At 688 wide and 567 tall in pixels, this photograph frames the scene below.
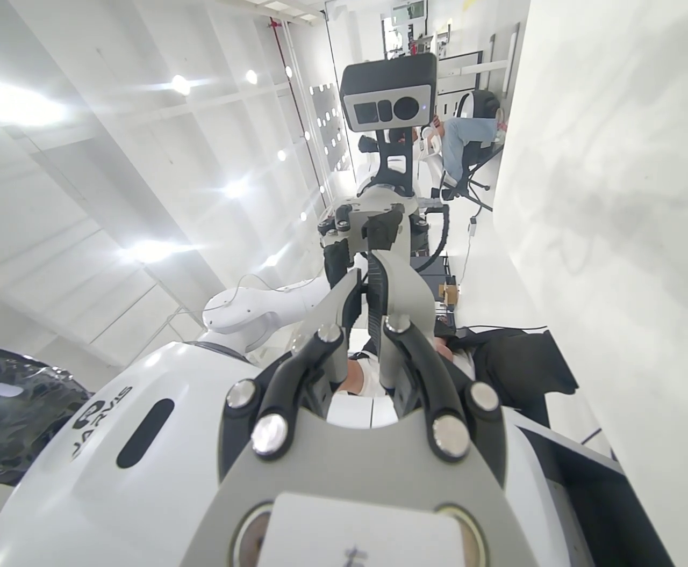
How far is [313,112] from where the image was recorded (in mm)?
5305

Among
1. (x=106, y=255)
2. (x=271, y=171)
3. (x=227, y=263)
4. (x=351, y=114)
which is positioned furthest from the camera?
(x=271, y=171)

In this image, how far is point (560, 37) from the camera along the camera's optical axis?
257 millimetres

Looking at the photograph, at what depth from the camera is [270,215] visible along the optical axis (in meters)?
4.429

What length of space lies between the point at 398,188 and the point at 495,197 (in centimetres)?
33.2

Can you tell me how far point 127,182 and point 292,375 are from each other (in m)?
3.827

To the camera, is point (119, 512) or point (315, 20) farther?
point (315, 20)

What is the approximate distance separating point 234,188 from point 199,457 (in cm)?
420.5

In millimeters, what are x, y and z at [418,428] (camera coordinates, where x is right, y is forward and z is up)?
(14, 62, -42)

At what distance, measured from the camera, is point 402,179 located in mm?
246

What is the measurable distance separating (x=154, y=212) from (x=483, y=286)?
4.159 meters

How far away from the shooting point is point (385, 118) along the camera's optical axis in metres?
0.180

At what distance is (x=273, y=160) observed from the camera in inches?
177.93

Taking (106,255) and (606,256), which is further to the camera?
(106,255)

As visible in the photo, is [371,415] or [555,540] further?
[371,415]

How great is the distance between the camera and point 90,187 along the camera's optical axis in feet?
7.976

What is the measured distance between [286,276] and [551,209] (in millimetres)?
4853

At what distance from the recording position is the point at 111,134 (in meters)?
2.492

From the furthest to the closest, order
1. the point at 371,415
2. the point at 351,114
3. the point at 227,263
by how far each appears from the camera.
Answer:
the point at 227,263, the point at 371,415, the point at 351,114

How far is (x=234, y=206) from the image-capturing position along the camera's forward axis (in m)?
3.845

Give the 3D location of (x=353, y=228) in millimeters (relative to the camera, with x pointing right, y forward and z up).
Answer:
(-9, 200, 31)

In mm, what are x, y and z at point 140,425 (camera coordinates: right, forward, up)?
(-271, 288, -193)

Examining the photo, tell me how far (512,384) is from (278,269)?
4385 mm
